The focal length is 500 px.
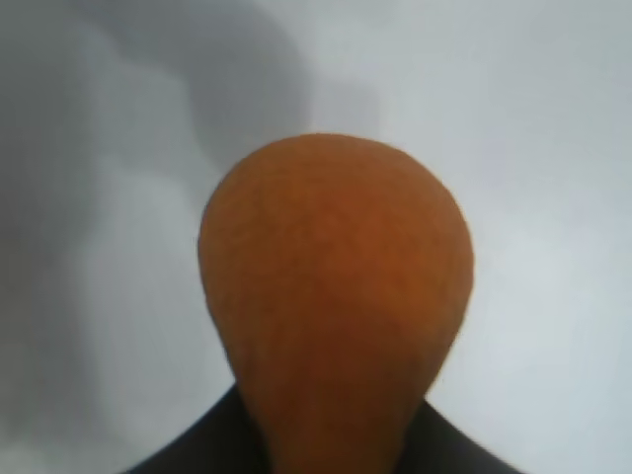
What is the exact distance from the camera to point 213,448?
0.225 ft

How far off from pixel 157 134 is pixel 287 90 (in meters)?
0.08

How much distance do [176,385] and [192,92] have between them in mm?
173

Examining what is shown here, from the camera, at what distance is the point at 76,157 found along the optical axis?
297 millimetres

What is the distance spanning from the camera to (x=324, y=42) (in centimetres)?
27.8

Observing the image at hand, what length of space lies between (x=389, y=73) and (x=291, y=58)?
5.4 centimetres

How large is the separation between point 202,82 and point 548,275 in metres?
0.22

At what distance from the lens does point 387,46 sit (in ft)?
0.90

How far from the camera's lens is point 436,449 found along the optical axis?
70 millimetres

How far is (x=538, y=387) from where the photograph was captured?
0.29 m

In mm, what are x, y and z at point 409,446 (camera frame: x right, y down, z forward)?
(12, 31, 71)

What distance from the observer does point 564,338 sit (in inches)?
11.10

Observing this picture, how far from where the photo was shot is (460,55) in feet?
0.89

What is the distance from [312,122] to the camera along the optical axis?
0.927ft

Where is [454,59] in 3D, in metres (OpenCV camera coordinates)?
(0.072, -0.089, 0.272)

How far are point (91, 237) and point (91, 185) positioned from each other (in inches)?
1.21

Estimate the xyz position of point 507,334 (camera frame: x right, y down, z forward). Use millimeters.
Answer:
(105, 61, 285)

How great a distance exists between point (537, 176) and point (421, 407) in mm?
223
